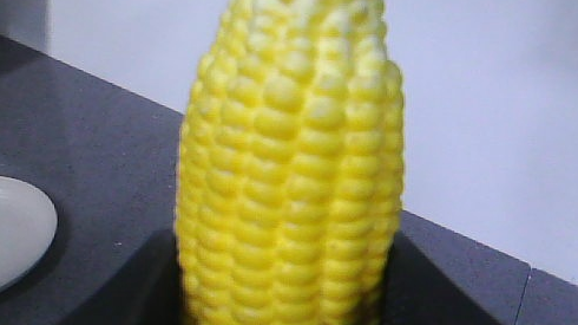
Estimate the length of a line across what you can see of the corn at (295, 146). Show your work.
Actual size ~ 3.8 cm
Opposite edges: (180, 139), (401, 154)
Apparent size = sqrt((401 - 180)**2 + (154 - 139)**2) = 222 px
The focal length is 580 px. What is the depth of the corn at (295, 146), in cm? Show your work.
Distance from the camera = focal length * actual size / apparent size = 580 * 3.8 / 222 = 9.9 cm
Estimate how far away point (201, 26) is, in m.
0.87
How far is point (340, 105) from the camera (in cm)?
8.9
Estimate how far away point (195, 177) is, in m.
0.10
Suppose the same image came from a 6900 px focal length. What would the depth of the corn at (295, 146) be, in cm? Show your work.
Distance from the camera = focal length * actual size / apparent size = 6900 * 3.8 / 222 = 118.1 cm
